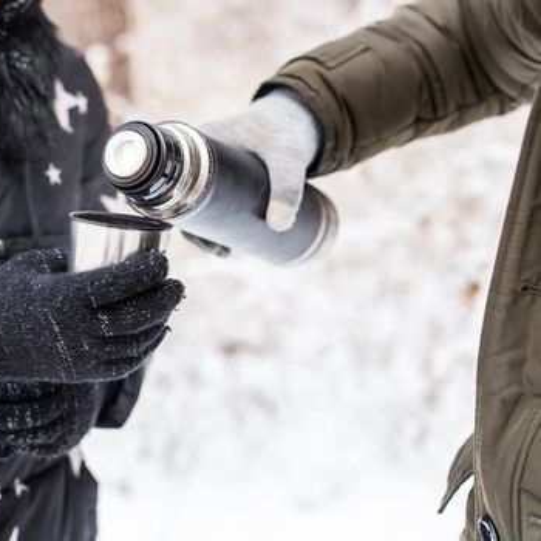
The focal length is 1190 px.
**Question:** Depth of the point at (44, 391) from the viewer (inches)? Leave out the unit.
**Answer:** 38.4

**Question:** Which is the far one, the point at (388, 105) or the black knitted glove at pixel (59, 322)?
**Answer:** point at (388, 105)

**Question:** What's the depth of the stainless steel cup at pixel (112, 238) in this frame (inches)? Leave out the unit.
**Answer:** 32.8

**Question:** Tell me the distance from the viewpoint to the point at (520, 246). (Unit: inches) Leave out the unit.
**Answer:** 33.8

**Question:** Distance from the point at (388, 105) to the thermos flask at pixel (212, 190) (inches)? Leave out the unit.
**Answer:** 12.0

**Question:** What distance separates the thermos flask at pixel (212, 190) from the camera (inches)? Leave out the unit.
**Answer:** 34.9

**Question:** Let me know the depth of the point at (500, 398). (Unit: inches) Leave out the unit.
**Answer:** 33.8

